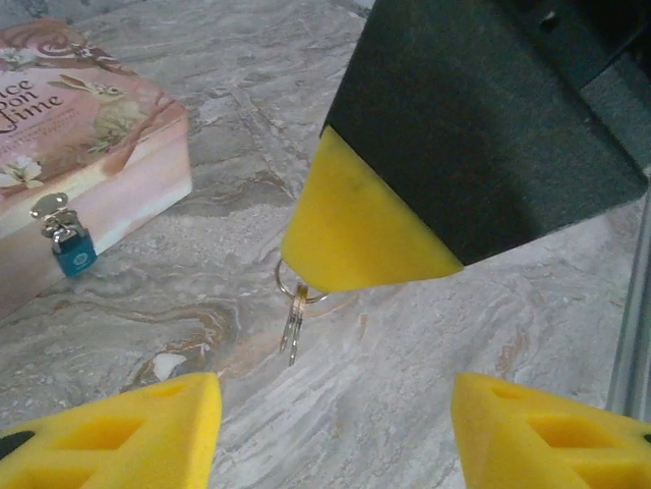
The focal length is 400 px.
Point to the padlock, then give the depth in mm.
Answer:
(73, 255), 281 mm

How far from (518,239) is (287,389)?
24.8cm

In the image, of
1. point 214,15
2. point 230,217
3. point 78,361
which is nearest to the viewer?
point 78,361

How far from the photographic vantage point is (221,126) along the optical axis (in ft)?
1.406

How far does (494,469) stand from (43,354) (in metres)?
0.298

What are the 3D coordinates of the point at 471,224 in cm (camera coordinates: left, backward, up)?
(-2.4, -6.6, 0.3)

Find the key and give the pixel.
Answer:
[294, 324]

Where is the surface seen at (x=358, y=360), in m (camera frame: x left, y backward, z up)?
(-0.027, -0.306, -0.088)

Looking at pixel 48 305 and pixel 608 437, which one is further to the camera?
pixel 48 305

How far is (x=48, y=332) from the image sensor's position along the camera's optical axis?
0.277 meters

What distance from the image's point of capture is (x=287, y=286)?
1.086 feet

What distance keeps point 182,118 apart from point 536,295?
34.8 cm

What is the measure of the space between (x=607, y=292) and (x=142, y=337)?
0.427 m

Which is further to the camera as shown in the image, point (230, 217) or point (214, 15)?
point (214, 15)

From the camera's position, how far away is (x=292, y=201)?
386 millimetres

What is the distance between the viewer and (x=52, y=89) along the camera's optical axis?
11.66 inches

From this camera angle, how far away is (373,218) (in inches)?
2.77

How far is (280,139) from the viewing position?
433mm

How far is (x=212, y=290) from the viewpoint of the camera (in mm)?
317
